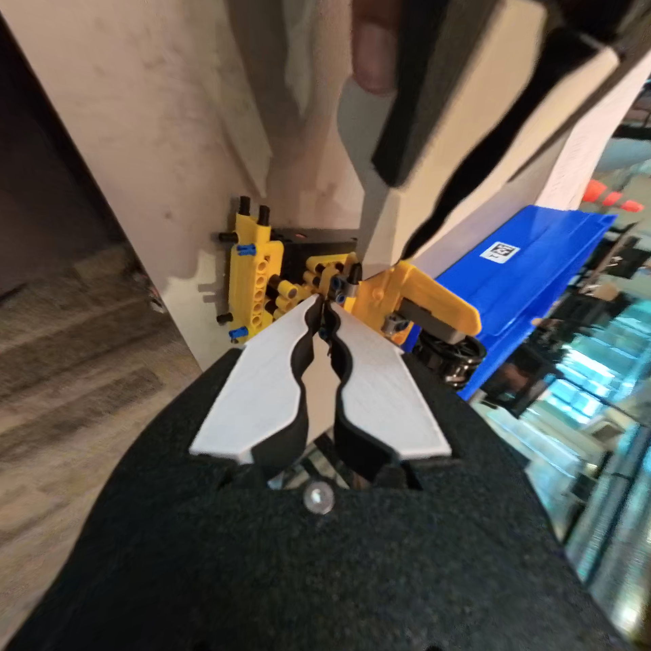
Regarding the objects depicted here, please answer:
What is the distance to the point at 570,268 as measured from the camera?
0.43m

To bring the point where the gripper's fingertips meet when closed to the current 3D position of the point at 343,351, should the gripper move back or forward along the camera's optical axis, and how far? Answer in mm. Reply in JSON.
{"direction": "back", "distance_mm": 52}

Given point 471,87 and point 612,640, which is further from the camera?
point 471,87

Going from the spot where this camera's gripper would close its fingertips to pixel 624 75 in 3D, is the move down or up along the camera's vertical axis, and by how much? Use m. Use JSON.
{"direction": "up", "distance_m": 0.065}

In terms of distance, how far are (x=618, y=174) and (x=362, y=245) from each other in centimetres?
608.8

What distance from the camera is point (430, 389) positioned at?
0.265 ft

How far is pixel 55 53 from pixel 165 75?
31 mm

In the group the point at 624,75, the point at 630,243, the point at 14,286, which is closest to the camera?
the point at 624,75

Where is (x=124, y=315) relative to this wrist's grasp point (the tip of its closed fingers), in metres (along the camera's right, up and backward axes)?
(-0.619, 0.015, -0.687)

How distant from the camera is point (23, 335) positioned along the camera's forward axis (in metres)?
0.71

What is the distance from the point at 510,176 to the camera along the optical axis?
0.352 feet

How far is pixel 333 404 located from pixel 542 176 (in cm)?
44.0

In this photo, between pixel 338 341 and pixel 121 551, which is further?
pixel 338 341

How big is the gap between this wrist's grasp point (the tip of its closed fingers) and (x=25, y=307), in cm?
92.1

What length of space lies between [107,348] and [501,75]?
1.09 m

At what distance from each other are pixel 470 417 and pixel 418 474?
0.02 metres

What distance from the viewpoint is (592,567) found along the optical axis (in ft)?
12.35

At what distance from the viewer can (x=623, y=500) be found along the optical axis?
4.20m

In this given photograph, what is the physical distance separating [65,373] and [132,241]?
1.01 m

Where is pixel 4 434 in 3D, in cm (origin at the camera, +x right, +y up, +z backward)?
(-95.9, -32.7, -81.7)

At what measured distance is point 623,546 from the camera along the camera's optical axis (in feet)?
11.71

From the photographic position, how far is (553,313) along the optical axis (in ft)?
10.44

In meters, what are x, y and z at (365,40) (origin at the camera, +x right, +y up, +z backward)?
(0.011, 0.081, -0.078)

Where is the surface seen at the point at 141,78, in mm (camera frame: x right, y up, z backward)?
(-66, 89, -99)

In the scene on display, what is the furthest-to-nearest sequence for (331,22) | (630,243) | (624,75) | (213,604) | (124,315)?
(630,243), (124,315), (331,22), (624,75), (213,604)

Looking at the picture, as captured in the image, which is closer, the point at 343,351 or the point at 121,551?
the point at 121,551

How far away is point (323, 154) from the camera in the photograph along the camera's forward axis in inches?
6.30
